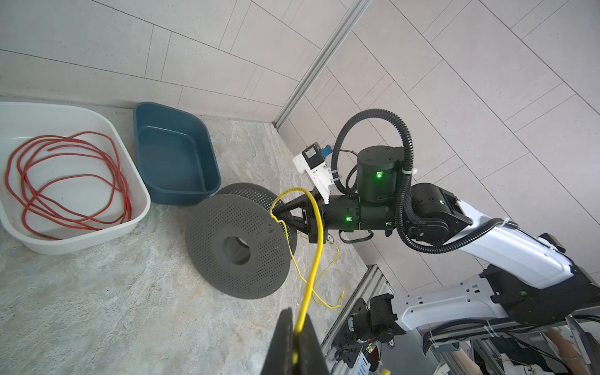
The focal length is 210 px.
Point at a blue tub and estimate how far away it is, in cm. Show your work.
Pixel: (178, 168)
Edge pixels: (161, 105), (187, 204)
Size in pixels = √((187 − 161)² + (204 − 105)²) = 102 px
Real size ≈ 25.5 cm
Depth = focal length × real size ÷ size in pixels = 210 × 25.5 ÷ 102 = 52.5 cm
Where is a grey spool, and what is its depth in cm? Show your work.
Pixel: (232, 228)
Edge pixels: (200, 202), (274, 291)
Size in pixels = √((274 − 200)² + (291 − 202)²) = 116 px
Real size ≈ 19.6 cm
Depth = focal length × real size ÷ size in pixels = 210 × 19.6 ÷ 116 = 35.5 cm
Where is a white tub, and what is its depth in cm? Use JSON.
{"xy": [90, 199], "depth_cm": 37.6}
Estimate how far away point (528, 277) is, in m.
0.31
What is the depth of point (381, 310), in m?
0.52
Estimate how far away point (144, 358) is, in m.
0.32
